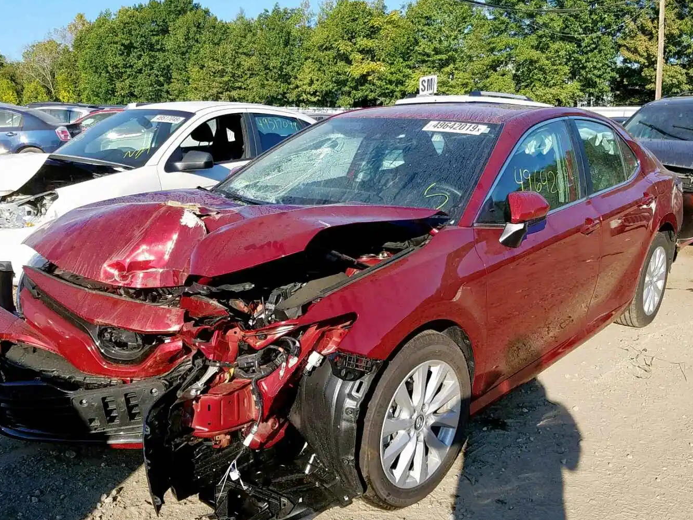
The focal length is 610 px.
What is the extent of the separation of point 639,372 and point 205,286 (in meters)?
3.17

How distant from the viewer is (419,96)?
657 cm

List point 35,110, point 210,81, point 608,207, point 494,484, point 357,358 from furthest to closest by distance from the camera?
point 210,81, point 35,110, point 608,207, point 494,484, point 357,358

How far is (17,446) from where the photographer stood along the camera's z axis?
316 cm

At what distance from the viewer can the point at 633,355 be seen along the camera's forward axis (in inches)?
176

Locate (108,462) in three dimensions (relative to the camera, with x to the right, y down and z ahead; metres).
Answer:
(-1.21, 1.03, 3.05)

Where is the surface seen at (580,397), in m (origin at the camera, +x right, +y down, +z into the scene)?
(1.45, 0.86, 3.83)

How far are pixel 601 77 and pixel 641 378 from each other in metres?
43.3

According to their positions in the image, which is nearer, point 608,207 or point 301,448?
point 301,448

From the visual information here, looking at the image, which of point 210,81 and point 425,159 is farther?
point 210,81

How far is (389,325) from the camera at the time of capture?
8.01ft

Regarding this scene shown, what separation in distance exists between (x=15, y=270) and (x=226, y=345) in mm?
2483

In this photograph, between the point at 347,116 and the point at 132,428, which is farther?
the point at 347,116

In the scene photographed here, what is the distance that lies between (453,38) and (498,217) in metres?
44.3

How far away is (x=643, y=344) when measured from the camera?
467 cm

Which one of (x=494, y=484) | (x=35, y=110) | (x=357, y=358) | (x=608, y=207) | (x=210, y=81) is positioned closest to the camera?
(x=357, y=358)

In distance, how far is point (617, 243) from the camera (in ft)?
13.0

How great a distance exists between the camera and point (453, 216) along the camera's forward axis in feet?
9.63

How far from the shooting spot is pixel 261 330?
2.32 metres

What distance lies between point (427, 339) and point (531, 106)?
2027 millimetres

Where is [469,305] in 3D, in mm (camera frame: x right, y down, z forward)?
(568, 213, 2833)

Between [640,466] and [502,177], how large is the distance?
5.37 feet

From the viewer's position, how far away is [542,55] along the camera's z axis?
4190cm
